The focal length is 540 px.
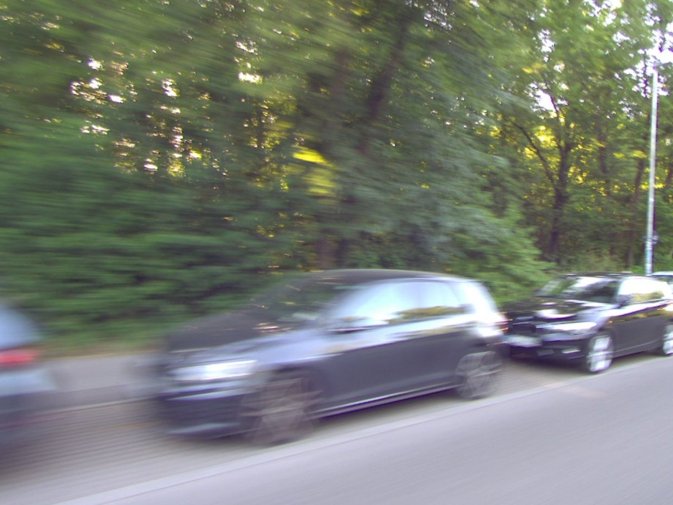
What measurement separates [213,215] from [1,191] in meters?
3.03

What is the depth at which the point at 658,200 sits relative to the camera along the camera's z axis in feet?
64.9

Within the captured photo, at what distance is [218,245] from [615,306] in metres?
6.45

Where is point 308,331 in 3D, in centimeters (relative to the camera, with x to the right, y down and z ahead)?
(-24, 68, 491)

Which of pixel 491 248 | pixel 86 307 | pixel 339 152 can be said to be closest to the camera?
pixel 86 307

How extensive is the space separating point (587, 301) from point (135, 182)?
26.8 ft

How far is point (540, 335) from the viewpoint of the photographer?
25.2ft

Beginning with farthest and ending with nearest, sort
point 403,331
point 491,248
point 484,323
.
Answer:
point 491,248 > point 484,323 > point 403,331

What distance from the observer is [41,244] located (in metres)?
8.19

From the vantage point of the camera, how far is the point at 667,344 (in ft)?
32.8

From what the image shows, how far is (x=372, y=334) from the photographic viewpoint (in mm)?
5252

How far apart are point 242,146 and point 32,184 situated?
11.0ft

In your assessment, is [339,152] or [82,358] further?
[339,152]

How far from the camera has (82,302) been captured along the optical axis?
825 centimetres

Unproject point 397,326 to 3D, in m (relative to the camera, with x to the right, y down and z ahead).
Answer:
(0.63, 0.72, 5.44)

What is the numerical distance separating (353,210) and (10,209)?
5.89m

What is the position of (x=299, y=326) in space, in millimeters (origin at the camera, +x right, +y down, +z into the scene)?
(-328, 649, 4924)

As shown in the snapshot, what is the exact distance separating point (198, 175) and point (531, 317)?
18.5 feet

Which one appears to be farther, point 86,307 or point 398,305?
point 86,307

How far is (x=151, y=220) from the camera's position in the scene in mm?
8995

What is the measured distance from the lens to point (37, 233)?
8.55 m

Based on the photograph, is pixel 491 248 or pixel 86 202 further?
pixel 491 248

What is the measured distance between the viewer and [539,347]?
25.9ft
